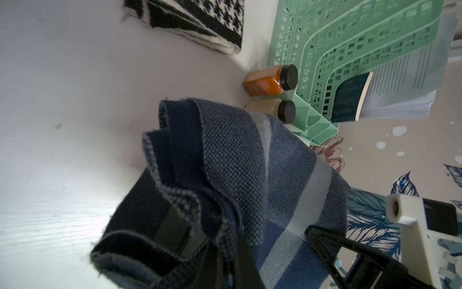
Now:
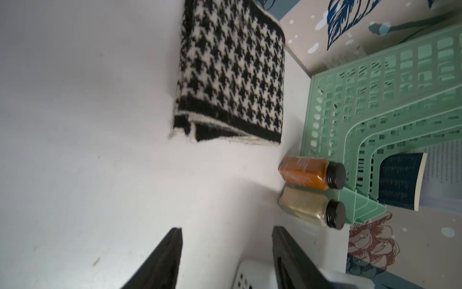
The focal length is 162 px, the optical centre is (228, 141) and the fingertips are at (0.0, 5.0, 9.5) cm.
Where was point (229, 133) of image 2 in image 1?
[186, 24]
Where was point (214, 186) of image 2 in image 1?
[175, 84]
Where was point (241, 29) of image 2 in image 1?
out of view
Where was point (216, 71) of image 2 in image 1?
out of view
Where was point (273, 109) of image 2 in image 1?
[232, 7]
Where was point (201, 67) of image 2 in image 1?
out of view
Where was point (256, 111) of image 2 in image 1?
[214, 4]
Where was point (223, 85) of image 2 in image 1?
out of view
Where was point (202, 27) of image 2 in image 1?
out of view
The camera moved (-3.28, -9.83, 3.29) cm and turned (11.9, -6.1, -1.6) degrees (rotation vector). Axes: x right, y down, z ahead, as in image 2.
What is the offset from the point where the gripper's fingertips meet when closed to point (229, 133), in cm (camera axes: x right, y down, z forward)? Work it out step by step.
Match in image 1: (186, 24)
Lens distortion: small, but non-square pixels can throw off triangulation
Depth by eye: about 23.8 cm
Right of the camera = (x - centre x) * depth / focal length = (229 - 228) * 23.8 / 162 = 0.1 cm
Down from the camera = (y - centre y) * depth / focal length = (133 - 141) * 23.8 / 162 = -1.2 cm
Offset = (right, down, depth) - fingertips = (0.1, -1.2, 23.8) - (0.0, 5.0, 9.5) = (0.1, -6.2, 14.3) cm
Would closing now pinch that exact spot? no
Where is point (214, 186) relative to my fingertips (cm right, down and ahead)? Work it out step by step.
Match in image 1: (175, 84)
Lens distortion: small, but non-square pixels can throw off triangulation
Depth by eye: about 25.1 cm
Right of the camera: about -2.3 cm
Down from the camera: about 6.5 cm
Offset = (right, down, depth) - fingertips = (-2.3, 6.5, 25.1) - (0.0, 5.0, 9.5) = (-2.3, 1.5, 15.6) cm
Would closing now pinch that exact spot? no
